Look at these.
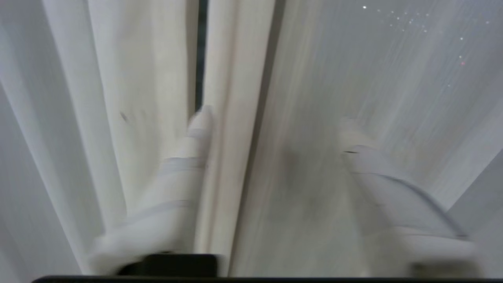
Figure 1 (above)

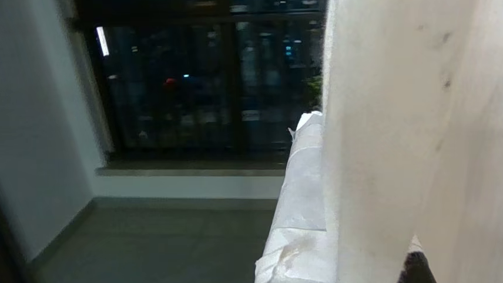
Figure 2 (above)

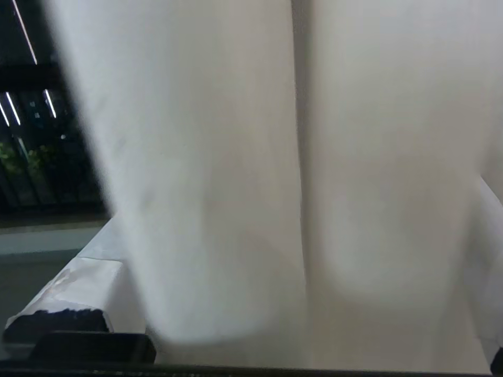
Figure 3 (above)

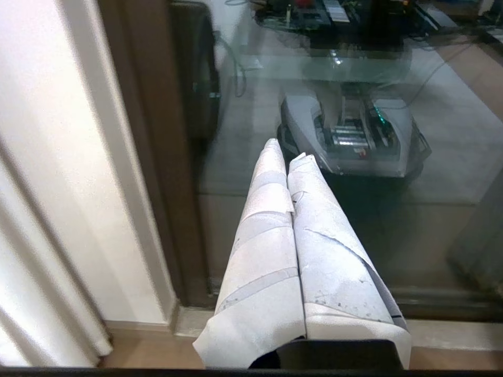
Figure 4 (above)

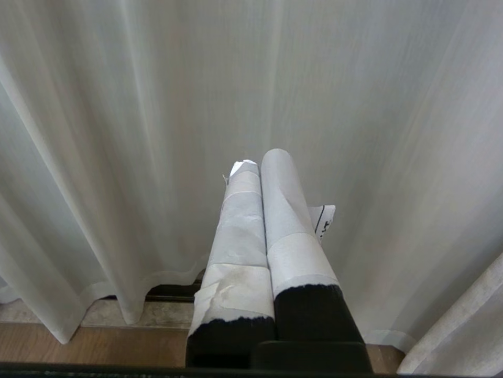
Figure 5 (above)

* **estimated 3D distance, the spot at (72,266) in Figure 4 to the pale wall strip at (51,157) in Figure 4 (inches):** 12
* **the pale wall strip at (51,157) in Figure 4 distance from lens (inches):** 23
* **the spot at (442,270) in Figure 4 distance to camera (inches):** 37
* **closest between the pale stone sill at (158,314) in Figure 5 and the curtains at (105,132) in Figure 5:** curtains
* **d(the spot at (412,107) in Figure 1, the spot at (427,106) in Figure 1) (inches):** 1
